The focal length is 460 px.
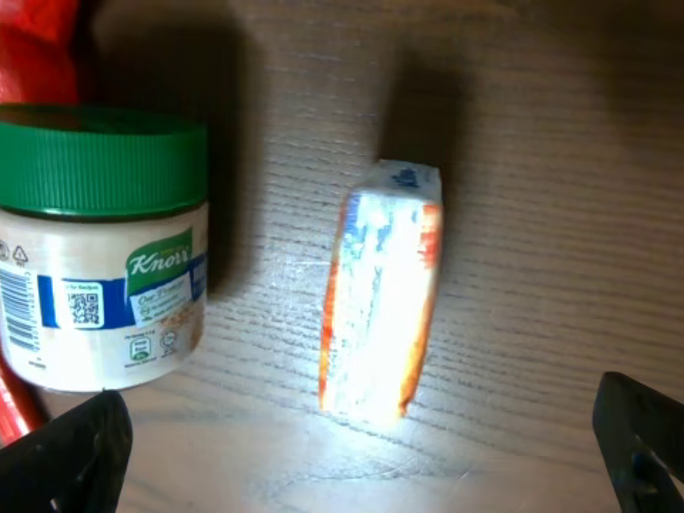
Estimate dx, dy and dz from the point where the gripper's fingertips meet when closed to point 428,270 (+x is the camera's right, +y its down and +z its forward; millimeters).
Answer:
(21, -31, 25)

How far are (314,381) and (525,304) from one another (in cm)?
9.5

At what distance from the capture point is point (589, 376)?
17.9 cm

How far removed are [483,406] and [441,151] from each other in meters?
0.108

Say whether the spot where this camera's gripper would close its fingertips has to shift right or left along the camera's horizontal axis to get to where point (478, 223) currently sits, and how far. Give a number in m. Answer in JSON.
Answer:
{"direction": "right", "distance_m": 0.048}

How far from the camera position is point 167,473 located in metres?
0.244

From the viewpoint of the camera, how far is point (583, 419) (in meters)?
0.186

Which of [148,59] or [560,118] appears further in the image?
[148,59]

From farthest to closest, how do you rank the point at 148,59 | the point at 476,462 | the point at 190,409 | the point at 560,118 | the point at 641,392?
the point at 190,409, the point at 476,462, the point at 148,59, the point at 560,118, the point at 641,392

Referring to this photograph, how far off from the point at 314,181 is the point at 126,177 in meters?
0.067

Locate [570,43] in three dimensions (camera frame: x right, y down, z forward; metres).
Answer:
(0.072, -0.067, 0.142)

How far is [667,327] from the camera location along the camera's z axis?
16.6 cm

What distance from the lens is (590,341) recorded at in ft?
0.569

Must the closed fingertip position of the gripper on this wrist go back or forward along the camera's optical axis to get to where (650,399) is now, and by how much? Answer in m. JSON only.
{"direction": "back", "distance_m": 0.018}

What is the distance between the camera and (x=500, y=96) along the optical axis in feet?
0.495

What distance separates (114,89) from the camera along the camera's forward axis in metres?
0.176

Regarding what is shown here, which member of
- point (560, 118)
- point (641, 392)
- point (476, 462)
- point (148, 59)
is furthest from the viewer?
point (476, 462)

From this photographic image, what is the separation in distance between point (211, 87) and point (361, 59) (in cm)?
5.6

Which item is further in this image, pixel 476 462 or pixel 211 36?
pixel 476 462

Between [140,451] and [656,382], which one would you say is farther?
[140,451]

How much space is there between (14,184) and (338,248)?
0.089 metres

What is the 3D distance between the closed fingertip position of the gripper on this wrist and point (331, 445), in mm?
132

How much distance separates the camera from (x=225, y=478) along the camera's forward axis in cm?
23.6

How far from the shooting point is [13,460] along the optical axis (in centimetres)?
6.7

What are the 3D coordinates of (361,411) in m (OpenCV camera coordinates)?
(0.006, 0.046, 0.139)

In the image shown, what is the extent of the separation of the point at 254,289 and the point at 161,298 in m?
0.053

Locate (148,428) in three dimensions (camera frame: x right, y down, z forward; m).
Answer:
(-0.097, 0.087, 0.235)
